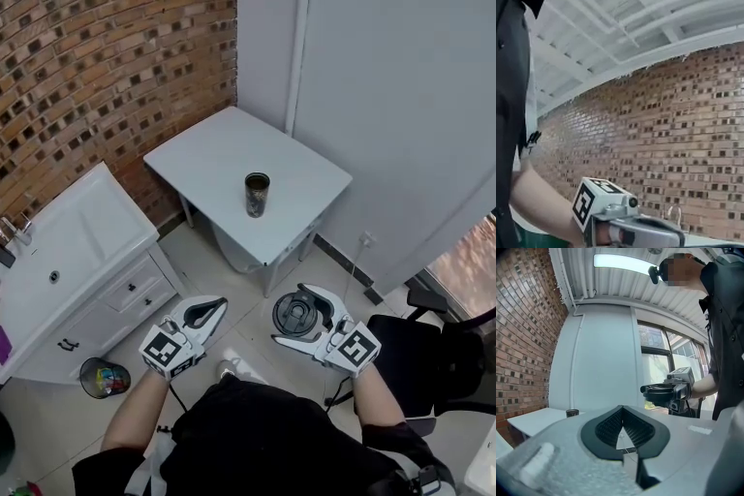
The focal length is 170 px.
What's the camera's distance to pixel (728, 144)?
It's 0.95 m away.
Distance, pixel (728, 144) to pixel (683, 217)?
The distance is about 0.60 m.
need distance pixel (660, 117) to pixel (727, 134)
About 0.64 m apart.
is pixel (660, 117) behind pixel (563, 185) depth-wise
No
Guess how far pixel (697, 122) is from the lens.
About 1.21 m from the camera.
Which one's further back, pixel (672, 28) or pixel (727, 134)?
Pixel (672, 28).
